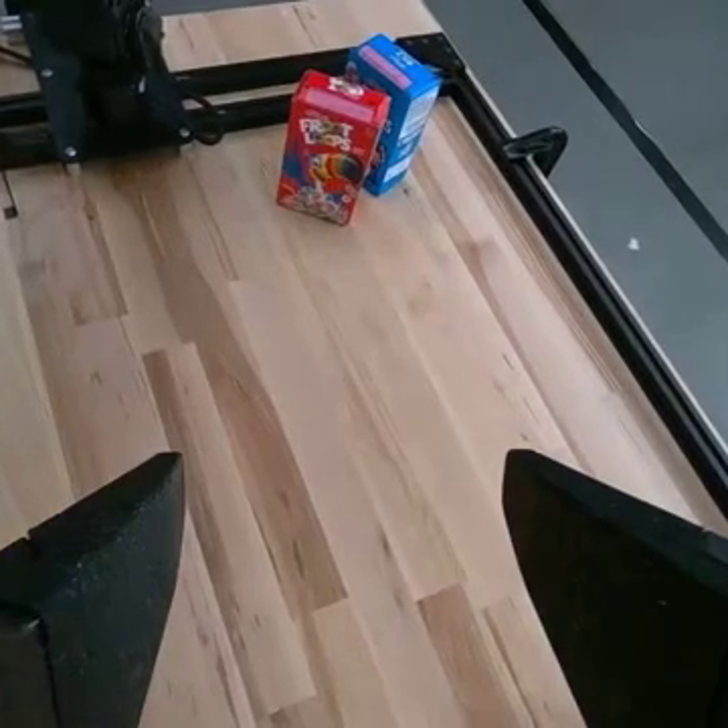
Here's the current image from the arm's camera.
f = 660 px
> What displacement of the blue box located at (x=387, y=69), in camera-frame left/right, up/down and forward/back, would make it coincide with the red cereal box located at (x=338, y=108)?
Left 4.3 centimetres, down 4.4 centimetres and back 2.8 centimetres
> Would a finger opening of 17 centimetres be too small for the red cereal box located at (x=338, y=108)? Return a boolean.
False
